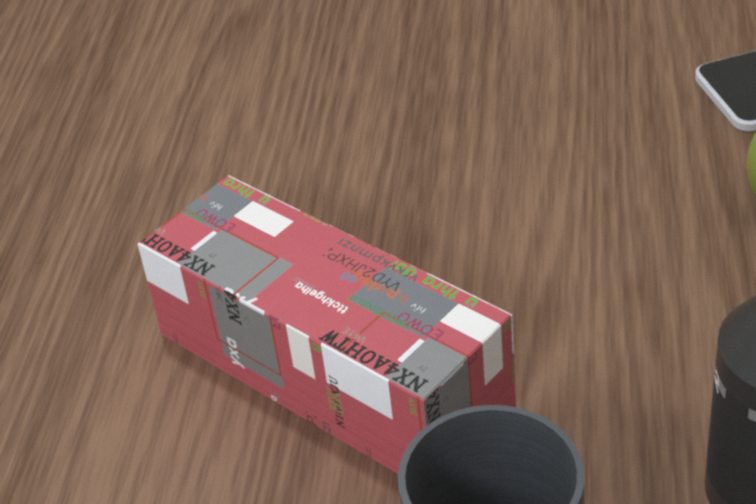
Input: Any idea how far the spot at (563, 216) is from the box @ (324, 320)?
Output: 211 mm
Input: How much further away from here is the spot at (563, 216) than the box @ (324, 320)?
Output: 149 mm
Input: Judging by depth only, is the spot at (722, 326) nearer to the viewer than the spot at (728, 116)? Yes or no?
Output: yes
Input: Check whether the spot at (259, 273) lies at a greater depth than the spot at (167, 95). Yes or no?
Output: no
